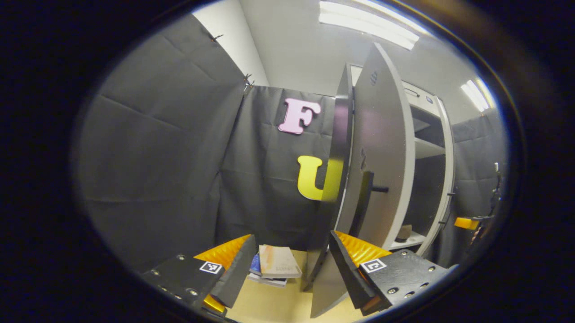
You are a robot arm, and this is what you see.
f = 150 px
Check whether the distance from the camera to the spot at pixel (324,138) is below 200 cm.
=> Yes
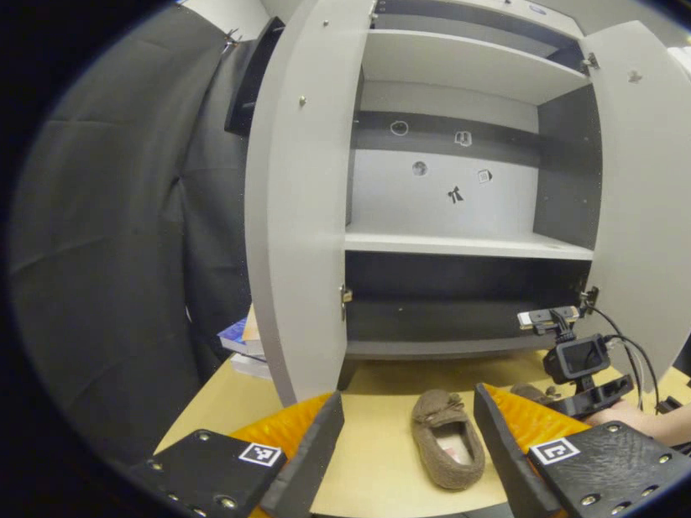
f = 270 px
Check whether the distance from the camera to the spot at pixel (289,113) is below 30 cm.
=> Yes
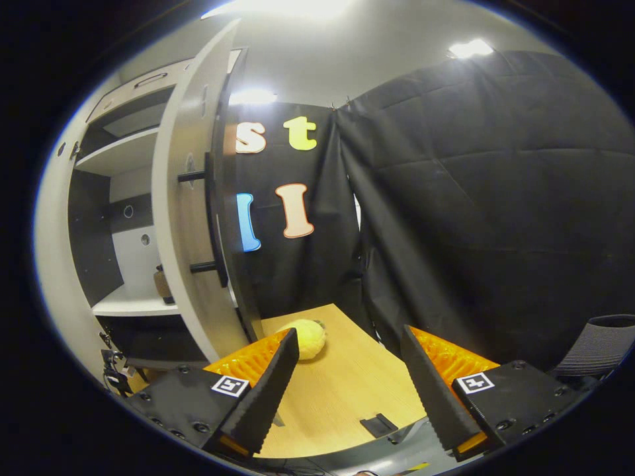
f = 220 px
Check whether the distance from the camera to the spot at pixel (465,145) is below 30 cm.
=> No
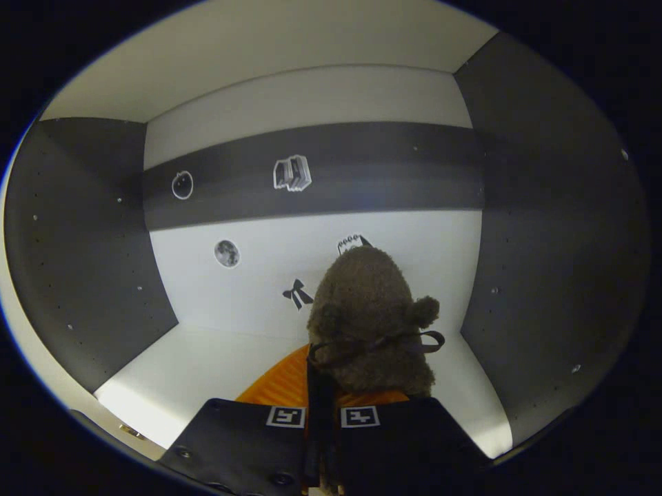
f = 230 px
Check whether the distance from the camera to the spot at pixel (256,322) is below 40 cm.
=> Yes
